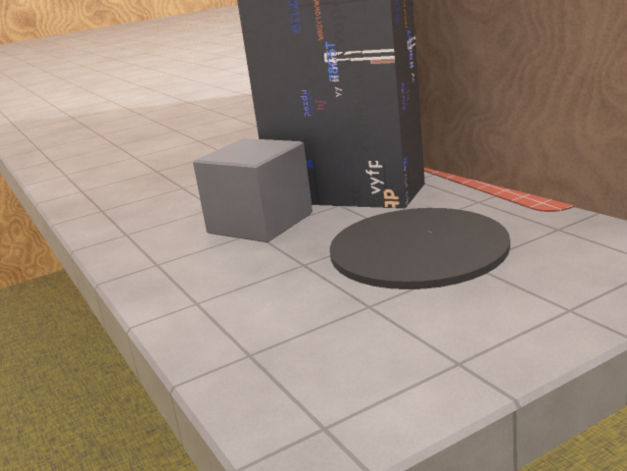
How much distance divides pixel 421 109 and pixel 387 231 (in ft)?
0.383

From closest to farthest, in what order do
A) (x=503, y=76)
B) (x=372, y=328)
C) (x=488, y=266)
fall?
(x=372, y=328) → (x=488, y=266) → (x=503, y=76)

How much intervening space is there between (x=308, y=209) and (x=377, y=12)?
0.115 metres

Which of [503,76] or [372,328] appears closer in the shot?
[372,328]

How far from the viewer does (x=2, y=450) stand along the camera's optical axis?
128.9cm

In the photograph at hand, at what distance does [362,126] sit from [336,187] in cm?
4.2

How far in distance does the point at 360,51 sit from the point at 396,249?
0.362ft

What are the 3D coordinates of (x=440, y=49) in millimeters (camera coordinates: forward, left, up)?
(415, -75, 110)

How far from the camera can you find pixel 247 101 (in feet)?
2.419

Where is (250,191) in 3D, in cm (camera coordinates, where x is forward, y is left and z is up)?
(37.0, 3.3, 2.3)

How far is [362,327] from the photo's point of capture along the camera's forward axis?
0.285 metres

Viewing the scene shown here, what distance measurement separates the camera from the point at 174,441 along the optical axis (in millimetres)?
1254

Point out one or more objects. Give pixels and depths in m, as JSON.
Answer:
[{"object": "cube", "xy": [254, 188], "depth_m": 0.367}]

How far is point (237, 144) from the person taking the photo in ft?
1.324

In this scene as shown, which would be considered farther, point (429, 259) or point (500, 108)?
point (500, 108)

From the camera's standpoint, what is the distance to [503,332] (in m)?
0.269

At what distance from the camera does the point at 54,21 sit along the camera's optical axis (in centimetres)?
185.0

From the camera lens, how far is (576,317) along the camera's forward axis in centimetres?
27.2
